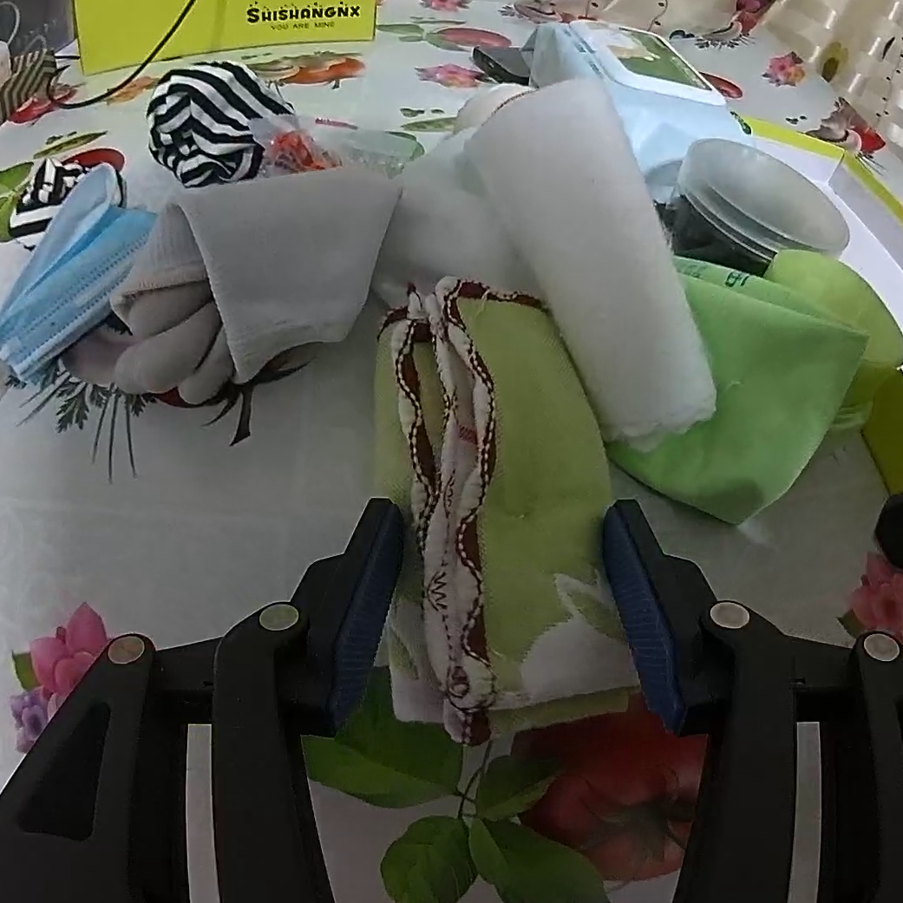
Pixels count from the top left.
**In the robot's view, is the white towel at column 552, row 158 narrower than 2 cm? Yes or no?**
No

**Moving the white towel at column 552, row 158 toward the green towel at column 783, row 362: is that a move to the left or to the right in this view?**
right

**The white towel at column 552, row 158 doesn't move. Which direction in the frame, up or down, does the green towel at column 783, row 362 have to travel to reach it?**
up

